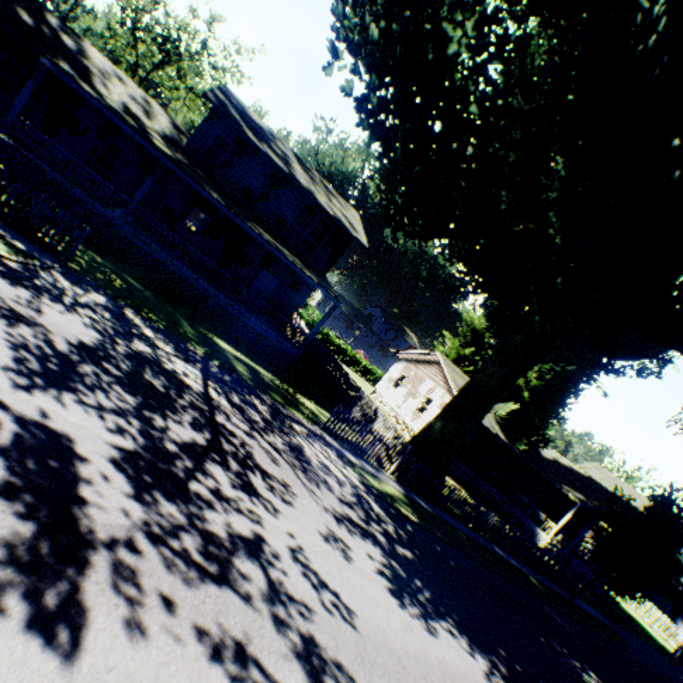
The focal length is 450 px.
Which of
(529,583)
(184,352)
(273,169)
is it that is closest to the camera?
(184,352)

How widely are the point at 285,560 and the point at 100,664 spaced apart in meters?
4.04

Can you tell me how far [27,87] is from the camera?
17.3 m

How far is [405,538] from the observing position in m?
13.2

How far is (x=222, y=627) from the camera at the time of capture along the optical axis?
5.38 meters

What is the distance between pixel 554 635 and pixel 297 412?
12.1 m

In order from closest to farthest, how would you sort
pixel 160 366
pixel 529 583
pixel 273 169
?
pixel 160 366
pixel 529 583
pixel 273 169

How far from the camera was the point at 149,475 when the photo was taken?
7093 millimetres

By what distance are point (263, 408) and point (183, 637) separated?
381 inches

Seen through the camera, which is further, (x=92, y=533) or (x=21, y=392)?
(x=21, y=392)

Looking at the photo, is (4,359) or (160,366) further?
(160,366)

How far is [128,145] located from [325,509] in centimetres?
2115

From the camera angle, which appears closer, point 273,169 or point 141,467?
point 141,467

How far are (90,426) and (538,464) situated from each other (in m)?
35.6

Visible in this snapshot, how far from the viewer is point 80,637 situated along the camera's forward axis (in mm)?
4063

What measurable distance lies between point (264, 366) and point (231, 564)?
46.9ft

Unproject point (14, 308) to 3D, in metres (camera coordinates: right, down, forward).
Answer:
(-6.46, -0.63, 8.79)

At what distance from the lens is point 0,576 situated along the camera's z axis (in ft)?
13.3

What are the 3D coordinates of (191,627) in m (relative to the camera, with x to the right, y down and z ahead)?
(-1.77, 3.38, 5.05)

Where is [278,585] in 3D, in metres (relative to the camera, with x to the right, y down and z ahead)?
(-1.01, 3.91, 6.93)

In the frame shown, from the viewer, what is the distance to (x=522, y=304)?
24.5m

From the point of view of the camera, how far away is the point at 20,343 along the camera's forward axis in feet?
25.7

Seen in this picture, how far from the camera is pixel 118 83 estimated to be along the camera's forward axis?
24.7m
